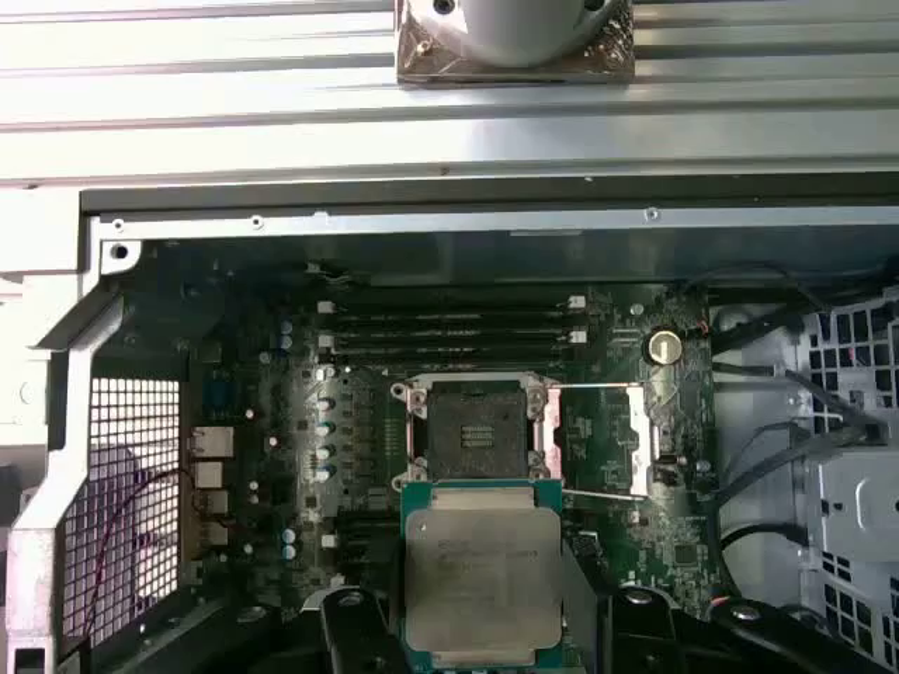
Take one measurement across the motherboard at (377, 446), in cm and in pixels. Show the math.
Real span: about 30.2 cm
Edges: (193, 448), (714, 443)
Span in pixels = sqrt((714 - 193)^2 + (448 - 443)^2) = 521 px
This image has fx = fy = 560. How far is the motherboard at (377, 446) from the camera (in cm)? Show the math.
Distance from the camera = focal length * real span / span in pixels = 560 * 30.2 / 521 = 32.5 cm
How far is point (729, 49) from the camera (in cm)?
37.8
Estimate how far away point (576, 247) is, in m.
0.260
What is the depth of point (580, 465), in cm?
33.3
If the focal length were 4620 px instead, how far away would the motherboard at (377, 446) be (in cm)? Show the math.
Distance from the camera = focal length * real span / span in pixels = 4620 * 30.2 / 521 = 267.8 cm
